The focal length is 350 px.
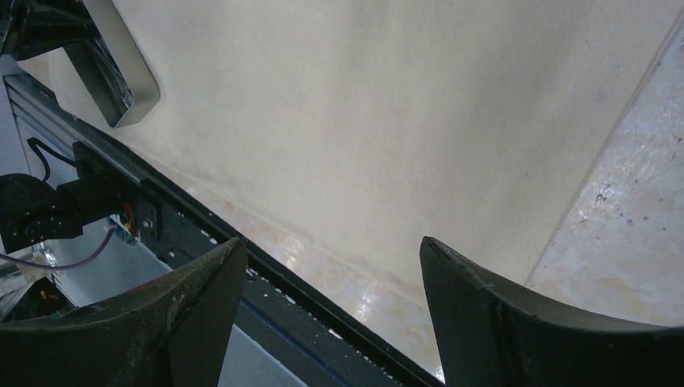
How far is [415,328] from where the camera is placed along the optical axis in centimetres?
31.6

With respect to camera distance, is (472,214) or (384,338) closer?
(472,214)

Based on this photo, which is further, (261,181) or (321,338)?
(321,338)

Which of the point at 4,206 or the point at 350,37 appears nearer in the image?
the point at 350,37

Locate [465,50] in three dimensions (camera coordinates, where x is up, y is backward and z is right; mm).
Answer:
(87, -207, 73)

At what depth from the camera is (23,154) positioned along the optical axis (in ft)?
2.187

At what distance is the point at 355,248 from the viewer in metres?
0.313

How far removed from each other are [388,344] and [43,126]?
654mm

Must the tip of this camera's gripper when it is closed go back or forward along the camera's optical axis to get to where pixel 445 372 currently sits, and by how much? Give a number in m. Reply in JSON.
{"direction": "back", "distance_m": 0.032}

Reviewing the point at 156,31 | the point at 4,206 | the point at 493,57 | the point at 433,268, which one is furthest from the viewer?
the point at 4,206

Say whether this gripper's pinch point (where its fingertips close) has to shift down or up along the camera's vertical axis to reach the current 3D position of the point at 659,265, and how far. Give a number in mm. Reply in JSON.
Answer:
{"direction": "down", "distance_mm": 20}

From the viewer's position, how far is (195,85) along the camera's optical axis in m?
0.339

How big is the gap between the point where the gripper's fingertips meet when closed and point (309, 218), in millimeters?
181

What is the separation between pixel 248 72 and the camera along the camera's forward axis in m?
0.298

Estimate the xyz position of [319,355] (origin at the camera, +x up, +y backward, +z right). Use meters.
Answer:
(-0.187, -0.407, -0.026)

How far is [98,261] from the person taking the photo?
0.674m

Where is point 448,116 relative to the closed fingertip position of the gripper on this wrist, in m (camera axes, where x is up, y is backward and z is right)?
(0.072, -0.078, 0.073)

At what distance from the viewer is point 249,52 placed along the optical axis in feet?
0.949

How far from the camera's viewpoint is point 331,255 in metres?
0.331

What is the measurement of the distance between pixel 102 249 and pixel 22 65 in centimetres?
31.5

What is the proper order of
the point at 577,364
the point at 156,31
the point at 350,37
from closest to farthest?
1. the point at 577,364
2. the point at 350,37
3. the point at 156,31

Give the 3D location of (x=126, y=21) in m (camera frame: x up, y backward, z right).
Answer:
(0.181, -0.357, -0.224)

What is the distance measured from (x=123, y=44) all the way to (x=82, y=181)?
22.2cm

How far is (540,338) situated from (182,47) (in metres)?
0.365

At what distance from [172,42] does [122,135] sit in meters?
0.182

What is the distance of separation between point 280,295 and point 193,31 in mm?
288

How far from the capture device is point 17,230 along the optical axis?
0.395m
